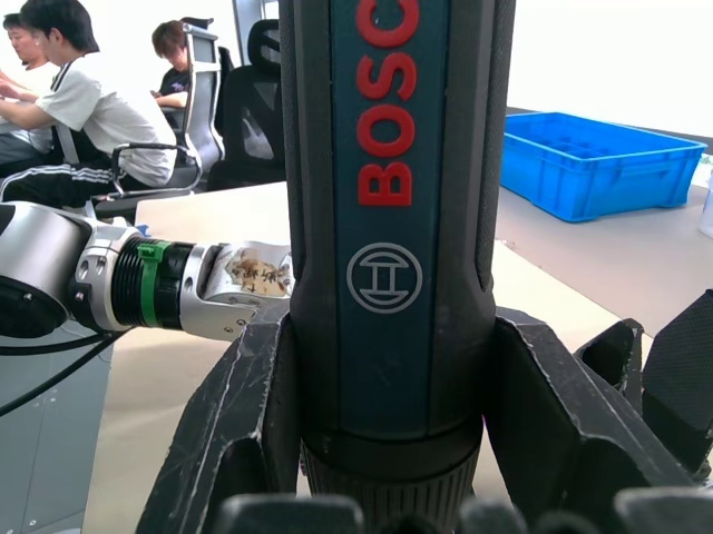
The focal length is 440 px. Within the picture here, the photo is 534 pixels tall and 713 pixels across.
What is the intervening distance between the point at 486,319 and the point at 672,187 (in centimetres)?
66.6

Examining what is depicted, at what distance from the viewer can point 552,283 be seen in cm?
42.3

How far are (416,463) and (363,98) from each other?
0.061 m

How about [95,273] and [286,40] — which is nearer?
[286,40]

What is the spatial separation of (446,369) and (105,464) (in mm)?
245

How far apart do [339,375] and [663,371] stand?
128 millimetres

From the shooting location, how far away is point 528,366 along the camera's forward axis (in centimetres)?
6.6

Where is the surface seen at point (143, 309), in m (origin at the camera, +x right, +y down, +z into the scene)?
(-0.124, 0.028, 0.253)

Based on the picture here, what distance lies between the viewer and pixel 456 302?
6.8 cm

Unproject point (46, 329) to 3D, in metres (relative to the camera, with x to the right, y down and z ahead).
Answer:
(-0.177, 0.039, 0.246)

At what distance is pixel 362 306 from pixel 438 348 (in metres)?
0.014

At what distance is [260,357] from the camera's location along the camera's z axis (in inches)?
2.66

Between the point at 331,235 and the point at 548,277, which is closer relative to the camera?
the point at 331,235

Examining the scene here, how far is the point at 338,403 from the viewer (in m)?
0.075

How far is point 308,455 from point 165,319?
0.198 meters

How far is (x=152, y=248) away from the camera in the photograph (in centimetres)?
25.6

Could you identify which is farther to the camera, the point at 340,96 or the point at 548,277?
the point at 548,277

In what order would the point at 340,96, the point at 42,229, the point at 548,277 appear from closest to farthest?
the point at 340,96, the point at 42,229, the point at 548,277

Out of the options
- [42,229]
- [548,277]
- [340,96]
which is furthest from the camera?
[548,277]

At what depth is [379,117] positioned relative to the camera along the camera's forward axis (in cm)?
6.1

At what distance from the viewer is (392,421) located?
0.243 ft

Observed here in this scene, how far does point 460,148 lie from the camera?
0.200 feet

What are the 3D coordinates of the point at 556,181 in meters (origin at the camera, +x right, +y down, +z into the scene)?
(0.258, -0.103, 0.564)
